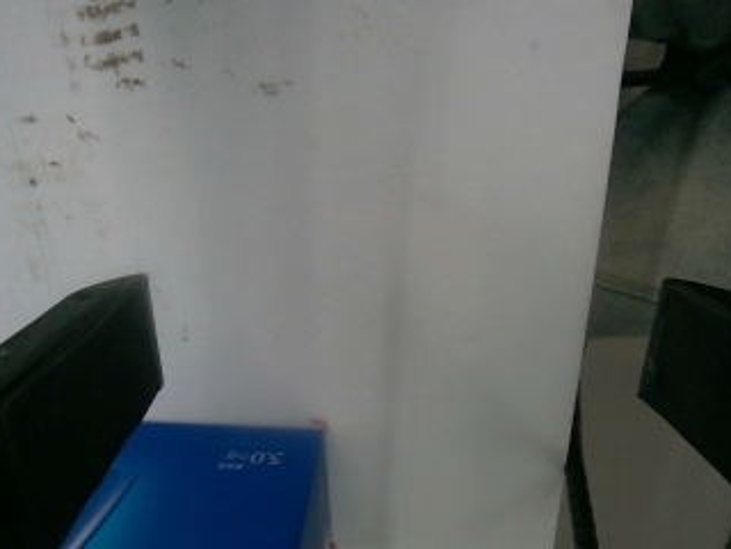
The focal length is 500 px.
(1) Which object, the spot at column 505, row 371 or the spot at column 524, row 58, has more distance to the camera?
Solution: It's the spot at column 505, row 371.
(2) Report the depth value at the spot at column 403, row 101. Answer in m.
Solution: Depth: 0.233 m.
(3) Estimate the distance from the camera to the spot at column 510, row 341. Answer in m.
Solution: I'd say 0.268 m.
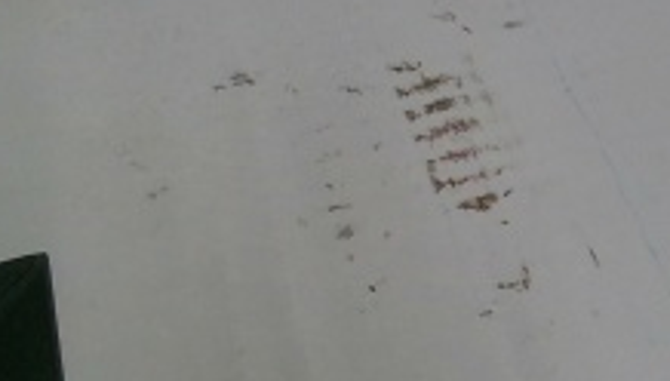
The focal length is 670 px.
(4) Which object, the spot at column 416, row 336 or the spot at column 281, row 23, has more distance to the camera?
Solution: It's the spot at column 281, row 23.
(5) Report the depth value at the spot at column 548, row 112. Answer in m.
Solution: Depth: 0.284 m.
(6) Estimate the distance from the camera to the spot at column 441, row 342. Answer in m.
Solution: I'd say 0.226 m.
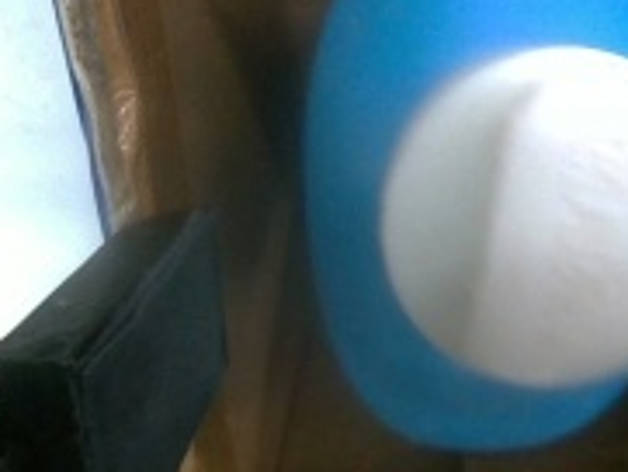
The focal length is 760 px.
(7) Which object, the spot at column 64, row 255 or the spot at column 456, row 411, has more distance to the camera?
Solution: It's the spot at column 64, row 255.
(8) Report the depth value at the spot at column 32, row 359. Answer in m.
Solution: Depth: 0.068 m.
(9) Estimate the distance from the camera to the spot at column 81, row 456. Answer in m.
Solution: I'd say 0.069 m.
